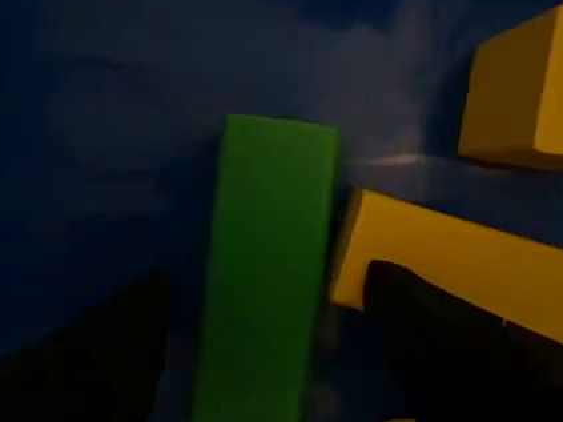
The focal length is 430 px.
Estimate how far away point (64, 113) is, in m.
0.11
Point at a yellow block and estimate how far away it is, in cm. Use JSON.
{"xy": [529, 280], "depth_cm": 10.1}
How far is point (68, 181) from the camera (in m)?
0.12
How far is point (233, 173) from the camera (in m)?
0.10
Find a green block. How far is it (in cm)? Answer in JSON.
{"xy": [280, 152], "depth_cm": 10.2}
